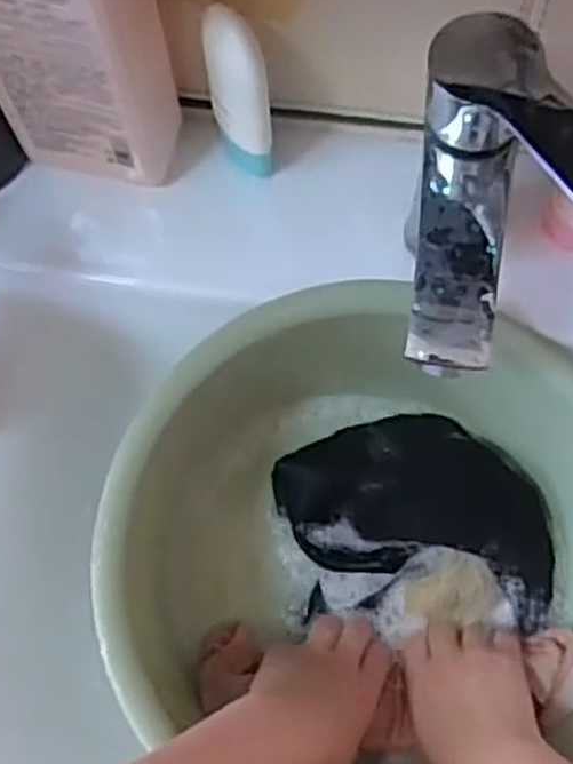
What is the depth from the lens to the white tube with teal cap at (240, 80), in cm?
50.1
